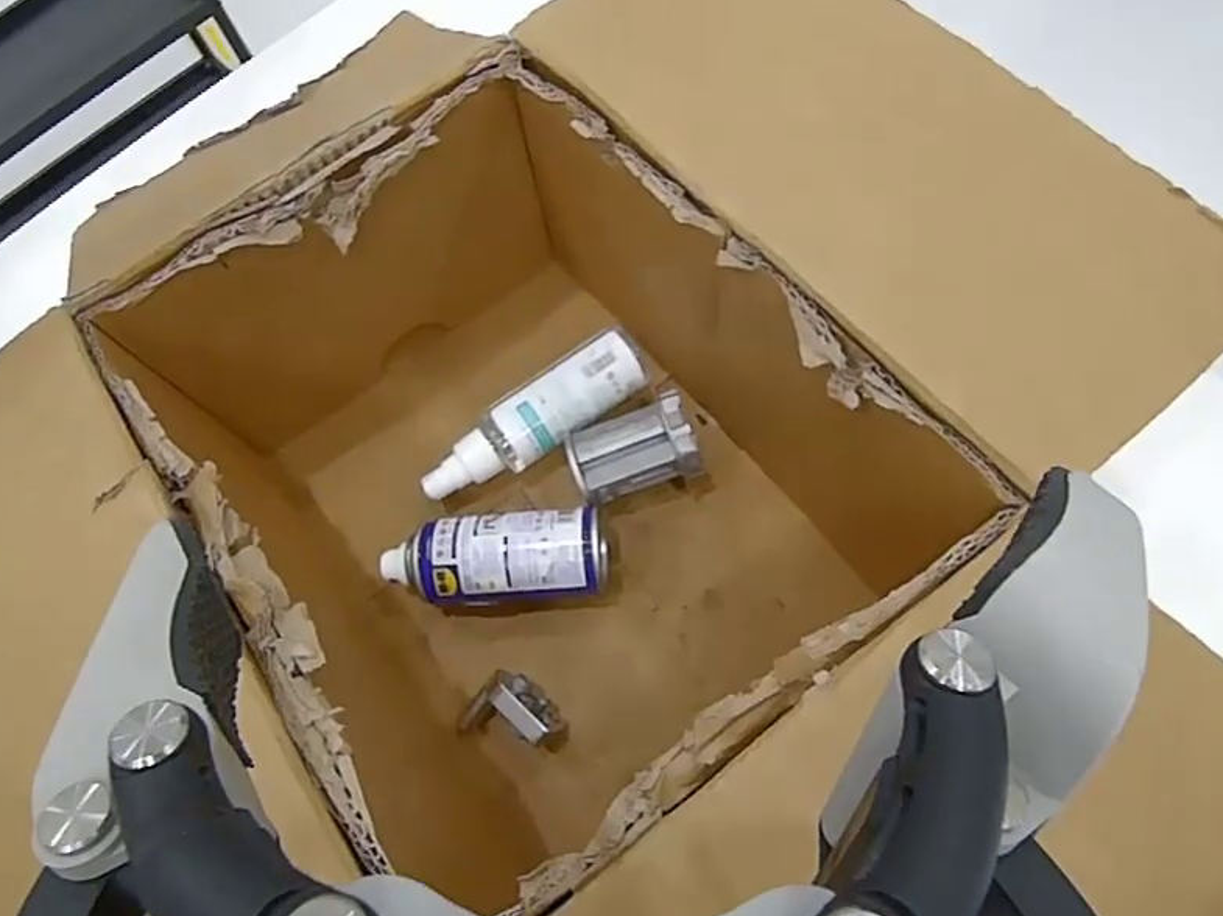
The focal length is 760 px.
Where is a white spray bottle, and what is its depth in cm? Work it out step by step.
Position in the image: (549, 408)
Edges: (424, 494), (638, 351)
Size in pixels = sqrt((638 - 424)^2 + (494 - 351)^2) = 257 px
Actual size: about 13.7 cm
Distance = focal length * actual size / size in pixels = 760 * 13.7 / 257 = 40.5 cm
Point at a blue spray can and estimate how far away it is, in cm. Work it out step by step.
Position in the image: (510, 558)
Edges: (380, 572), (611, 550)
Size in pixels = sqrt((611 - 380)^2 + (572 - 550)^2) = 232 px
Actual size: about 11.8 cm
Distance = focal length * actual size / size in pixels = 760 * 11.8 / 232 = 38.7 cm
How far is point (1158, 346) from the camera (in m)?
0.242
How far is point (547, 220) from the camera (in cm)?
44.5
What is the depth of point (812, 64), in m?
0.309
